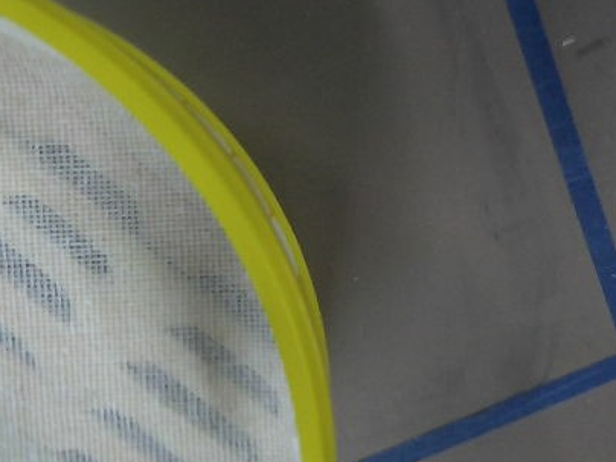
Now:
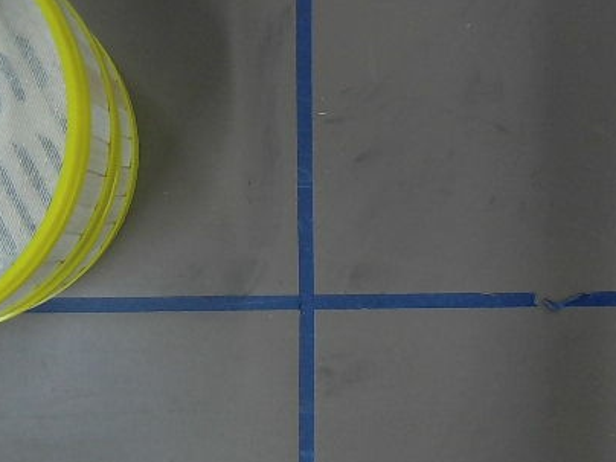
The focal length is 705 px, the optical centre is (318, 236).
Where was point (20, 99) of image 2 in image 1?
[99, 271]
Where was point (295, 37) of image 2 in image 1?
out of view
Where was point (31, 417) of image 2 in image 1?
out of view
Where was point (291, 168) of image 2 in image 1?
[547, 155]
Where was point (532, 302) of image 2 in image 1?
out of view
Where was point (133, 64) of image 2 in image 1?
[221, 87]
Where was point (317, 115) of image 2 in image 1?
[561, 48]
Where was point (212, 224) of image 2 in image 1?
[450, 298]
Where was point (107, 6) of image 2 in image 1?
[135, 3]
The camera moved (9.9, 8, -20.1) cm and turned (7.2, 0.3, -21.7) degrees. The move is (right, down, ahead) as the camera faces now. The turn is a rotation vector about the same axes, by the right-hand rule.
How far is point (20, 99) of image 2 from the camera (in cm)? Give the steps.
Match in image 1: (99, 271)
Lens distortion: small
Corrected for the turn = (99, 271) rotated by (-7.2, -0.3, 21.7) degrees = (79, 273)
Disparity in y = 273 - 99 = 174 px
Pixels from centre = 273 - 236 = 37 px
Depth = (focal length * move down - pixels from centre * move ahead) / disparity = (705 * 8 - 37 * (-20.1)) / 174 = (5640 - (-743.7)) / 174 = 6383.7 / 174 = 36.7 cm
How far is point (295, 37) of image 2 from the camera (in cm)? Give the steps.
Match in image 1: out of view, so can't triangulate
Estimated depth ≈ 45.4 cm
